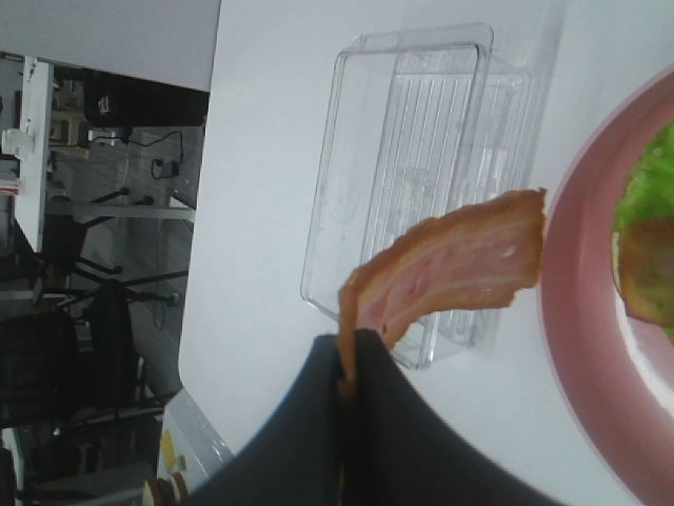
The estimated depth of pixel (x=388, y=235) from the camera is 39.6 centimetres.
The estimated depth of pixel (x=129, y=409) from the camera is 245.2 centimetres.
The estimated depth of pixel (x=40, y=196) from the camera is 198.0 centimetres.
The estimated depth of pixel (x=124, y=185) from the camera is 365.6 centimetres.
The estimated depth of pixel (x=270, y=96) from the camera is 54.9 centimetres.
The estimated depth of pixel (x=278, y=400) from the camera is 52.0 centimetres.
